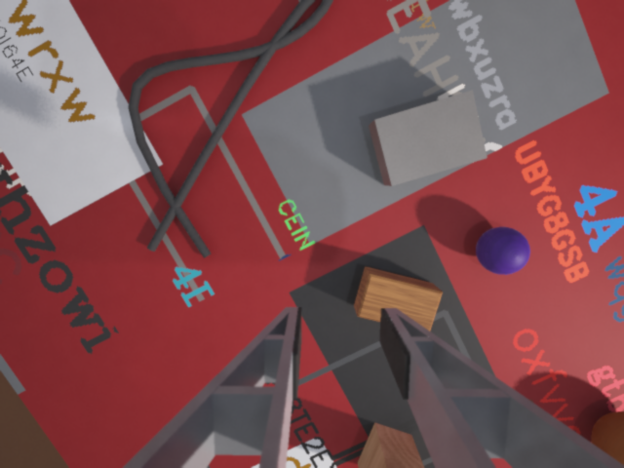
Straight-line distance, the ball at (x=502, y=251) to the block at (x=398, y=295): 6 cm.
The distance between the camera and the ball at (x=502, y=251) comes out to 18 cm.
The distance from the camera to the block at (x=398, y=295) is 19 cm.
